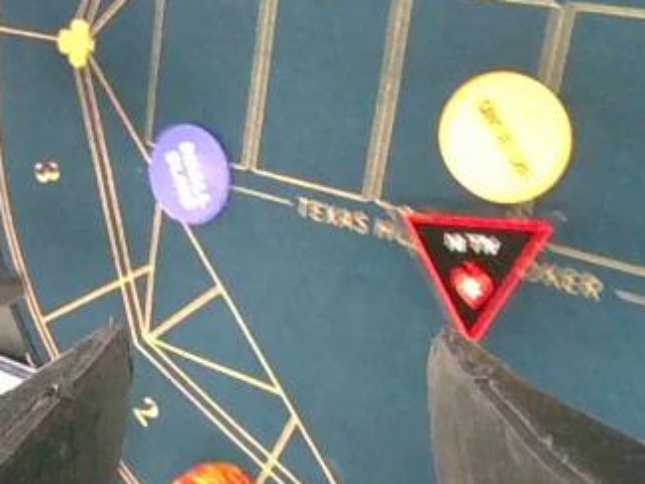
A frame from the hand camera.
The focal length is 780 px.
Looking at this photo, what's the depth of the yellow disc at <506, 126>?
About 296mm
width check, the yellow disc at <506, 126> vs 20mm: is it wider
Return a boolean.
True
How far is the triangle marker at <478, 259> to the yellow disc at <506, 126>?
About 53mm
Need depth of the triangle marker at <478, 259> from the camera.
About 307mm
